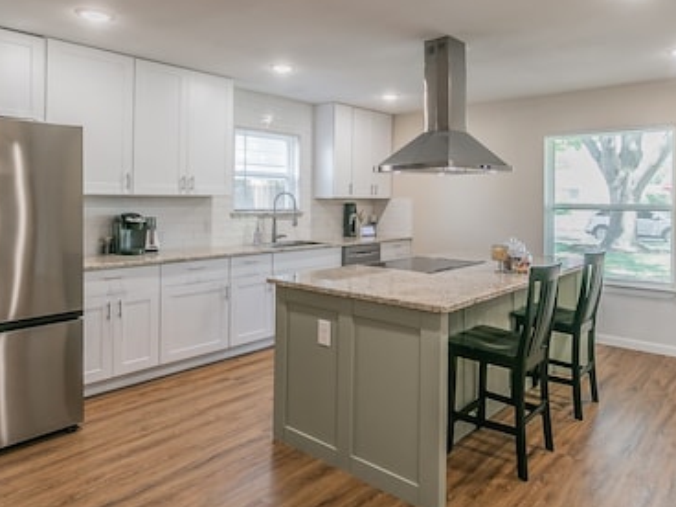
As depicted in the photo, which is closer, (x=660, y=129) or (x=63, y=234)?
(x=63, y=234)

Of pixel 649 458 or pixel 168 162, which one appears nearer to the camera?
pixel 649 458

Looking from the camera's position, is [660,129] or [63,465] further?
[660,129]

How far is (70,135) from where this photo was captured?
322cm

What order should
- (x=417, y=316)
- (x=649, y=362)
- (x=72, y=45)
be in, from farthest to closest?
(x=649, y=362), (x=72, y=45), (x=417, y=316)

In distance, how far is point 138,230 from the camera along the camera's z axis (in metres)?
4.39

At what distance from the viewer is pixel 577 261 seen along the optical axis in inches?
153

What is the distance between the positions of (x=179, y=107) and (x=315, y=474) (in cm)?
302

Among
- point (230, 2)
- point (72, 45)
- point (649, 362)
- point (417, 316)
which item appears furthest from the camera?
point (649, 362)

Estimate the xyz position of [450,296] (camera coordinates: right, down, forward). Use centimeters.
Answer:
(53, 19, 255)

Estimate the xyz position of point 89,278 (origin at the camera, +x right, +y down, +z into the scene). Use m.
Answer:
(-1.64, 0.15, 3.79)

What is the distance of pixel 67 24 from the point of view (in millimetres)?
3389

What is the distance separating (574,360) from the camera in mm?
3419

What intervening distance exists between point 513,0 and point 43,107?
10.0 feet

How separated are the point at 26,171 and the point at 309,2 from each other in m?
1.78

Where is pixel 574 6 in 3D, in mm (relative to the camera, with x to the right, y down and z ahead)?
(1280, -1339, 2807)

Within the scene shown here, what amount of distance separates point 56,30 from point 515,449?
375 cm

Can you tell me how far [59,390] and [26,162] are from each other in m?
1.29

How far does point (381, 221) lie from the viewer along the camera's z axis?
679 centimetres

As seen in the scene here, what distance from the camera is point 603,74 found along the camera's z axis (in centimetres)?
435

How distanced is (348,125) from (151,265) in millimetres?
2824

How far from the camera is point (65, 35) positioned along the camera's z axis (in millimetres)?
3637

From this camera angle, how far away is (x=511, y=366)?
267cm
